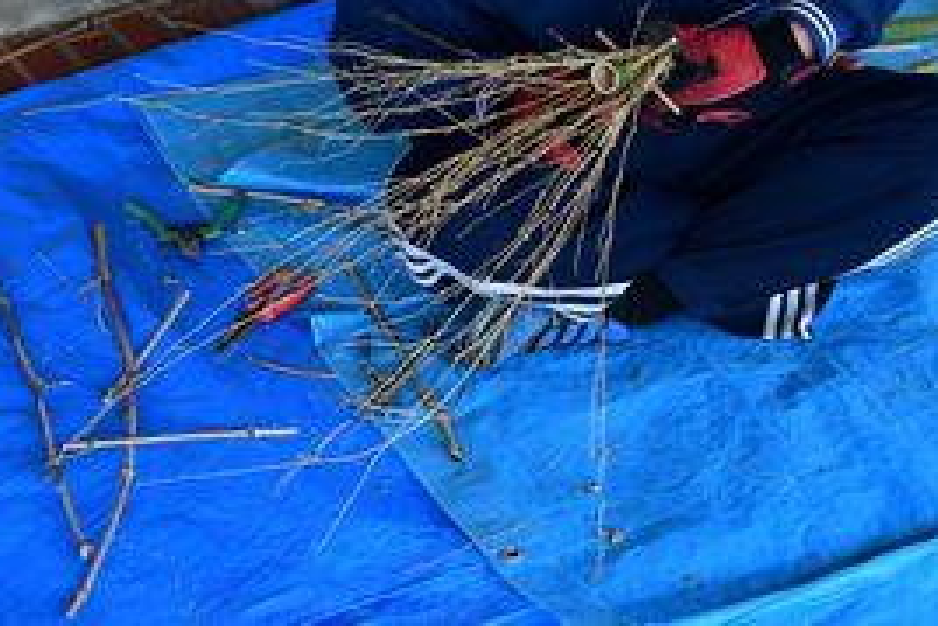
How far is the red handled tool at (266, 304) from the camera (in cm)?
285.9
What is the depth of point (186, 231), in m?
3.076
